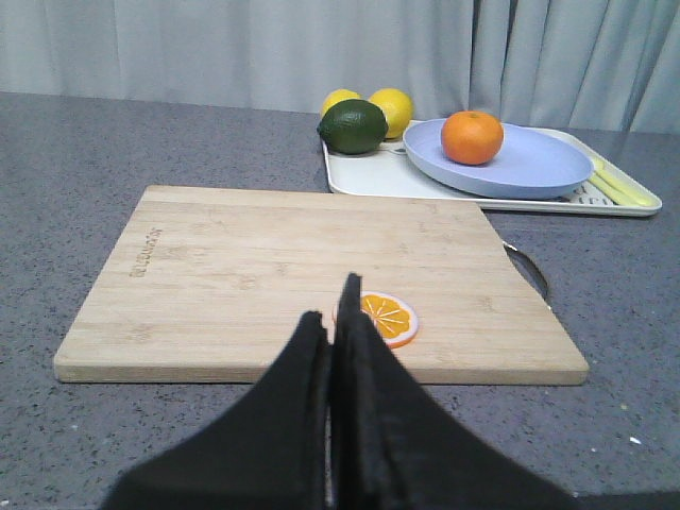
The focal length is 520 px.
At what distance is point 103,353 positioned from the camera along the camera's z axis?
30.9cm

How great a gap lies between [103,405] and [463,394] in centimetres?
21.3

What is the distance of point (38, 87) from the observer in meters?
0.759

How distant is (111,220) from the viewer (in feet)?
1.560

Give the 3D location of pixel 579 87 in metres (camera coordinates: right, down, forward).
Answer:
(0.382, -0.230, 0.842)

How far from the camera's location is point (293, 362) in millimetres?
96

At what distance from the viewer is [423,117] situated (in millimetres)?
841

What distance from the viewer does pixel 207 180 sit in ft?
1.860

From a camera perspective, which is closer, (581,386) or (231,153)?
(581,386)

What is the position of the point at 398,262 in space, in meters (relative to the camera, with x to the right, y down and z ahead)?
(0.047, 0.026, 0.424)

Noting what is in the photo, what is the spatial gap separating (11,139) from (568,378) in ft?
2.081

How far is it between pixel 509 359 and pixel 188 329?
20.7 cm

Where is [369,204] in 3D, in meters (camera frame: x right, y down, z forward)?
(0.028, -0.026, 0.512)

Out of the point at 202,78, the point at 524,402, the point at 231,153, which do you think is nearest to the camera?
the point at 524,402

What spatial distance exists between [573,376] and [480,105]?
0.578 m

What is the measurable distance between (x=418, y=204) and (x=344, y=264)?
0.463 feet

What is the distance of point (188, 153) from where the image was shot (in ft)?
2.059

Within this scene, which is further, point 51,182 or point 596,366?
point 51,182

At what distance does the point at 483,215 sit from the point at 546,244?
65 millimetres

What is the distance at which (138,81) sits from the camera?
0.767 m

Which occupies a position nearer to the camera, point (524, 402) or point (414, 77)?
point (524, 402)

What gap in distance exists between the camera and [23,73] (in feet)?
2.452

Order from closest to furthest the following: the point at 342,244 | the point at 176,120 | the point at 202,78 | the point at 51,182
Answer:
the point at 342,244
the point at 51,182
the point at 176,120
the point at 202,78
